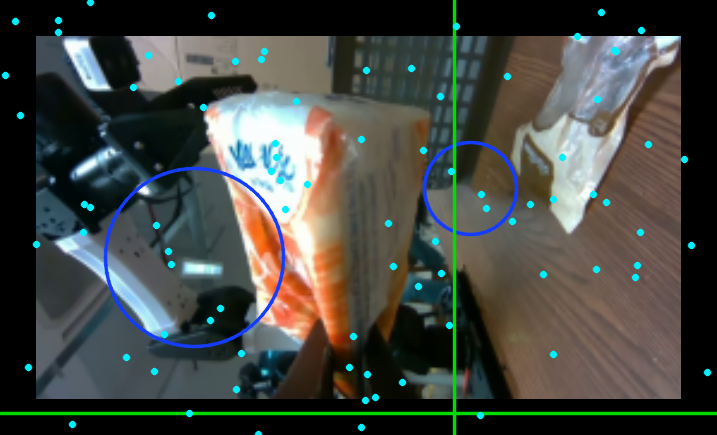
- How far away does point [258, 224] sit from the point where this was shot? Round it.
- 3 in.
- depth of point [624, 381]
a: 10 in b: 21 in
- a
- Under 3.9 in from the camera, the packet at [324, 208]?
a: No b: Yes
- b
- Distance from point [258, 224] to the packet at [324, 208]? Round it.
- 1 in.
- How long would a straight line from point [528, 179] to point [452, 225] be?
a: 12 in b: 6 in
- a
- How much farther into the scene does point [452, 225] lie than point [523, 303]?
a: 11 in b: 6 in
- a
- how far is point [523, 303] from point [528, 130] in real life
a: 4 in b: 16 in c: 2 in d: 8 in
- d
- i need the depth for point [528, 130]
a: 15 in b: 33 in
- a
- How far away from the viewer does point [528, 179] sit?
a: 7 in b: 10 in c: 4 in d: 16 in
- d
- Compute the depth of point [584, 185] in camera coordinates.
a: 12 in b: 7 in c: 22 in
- a
